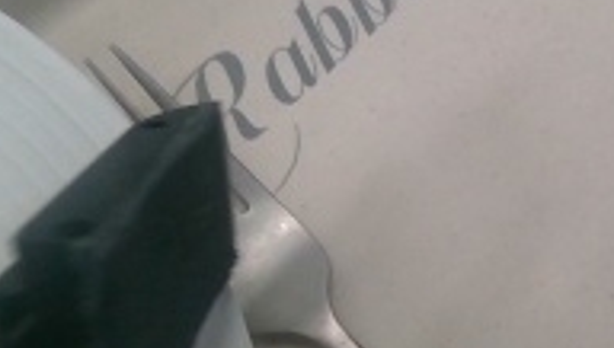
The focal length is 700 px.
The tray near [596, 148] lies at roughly 14.9 cm from the camera.
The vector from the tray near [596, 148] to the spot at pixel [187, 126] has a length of 9.5 cm.
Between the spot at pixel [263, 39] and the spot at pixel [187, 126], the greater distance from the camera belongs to the spot at pixel [263, 39].
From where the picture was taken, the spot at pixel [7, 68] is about 12.4 cm away.
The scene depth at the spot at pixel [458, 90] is 15.6 cm.
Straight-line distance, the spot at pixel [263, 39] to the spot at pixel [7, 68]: 5.5 cm.
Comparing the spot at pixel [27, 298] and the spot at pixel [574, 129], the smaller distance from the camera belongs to the spot at pixel [27, 298].
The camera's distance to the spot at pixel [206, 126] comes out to 9.9 cm.
